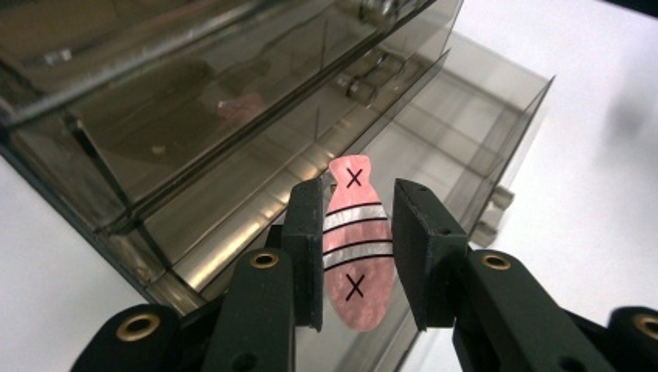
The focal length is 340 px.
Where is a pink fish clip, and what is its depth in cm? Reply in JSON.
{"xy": [357, 237], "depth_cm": 9.4}
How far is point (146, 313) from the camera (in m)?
0.058
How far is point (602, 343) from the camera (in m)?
0.058
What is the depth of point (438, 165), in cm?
18.9
